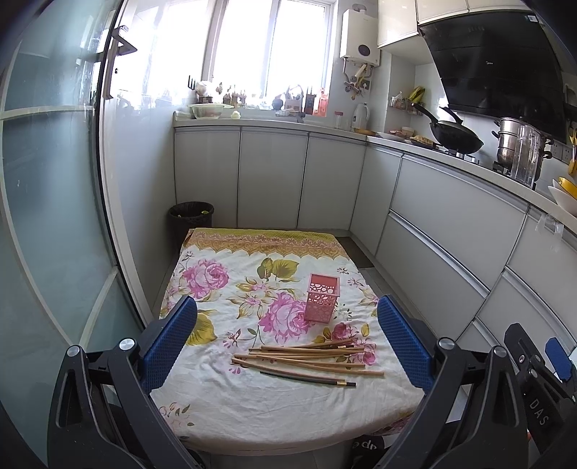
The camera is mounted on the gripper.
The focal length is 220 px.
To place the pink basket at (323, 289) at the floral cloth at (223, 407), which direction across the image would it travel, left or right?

left

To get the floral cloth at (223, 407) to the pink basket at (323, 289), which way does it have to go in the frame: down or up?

up

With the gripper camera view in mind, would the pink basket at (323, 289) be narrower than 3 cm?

no

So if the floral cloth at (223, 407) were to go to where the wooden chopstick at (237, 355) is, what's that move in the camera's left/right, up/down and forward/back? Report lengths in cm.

1.0 cm to the right, 5.8 cm up, 11.3 cm forward

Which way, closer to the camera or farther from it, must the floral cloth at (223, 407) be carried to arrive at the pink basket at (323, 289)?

farther

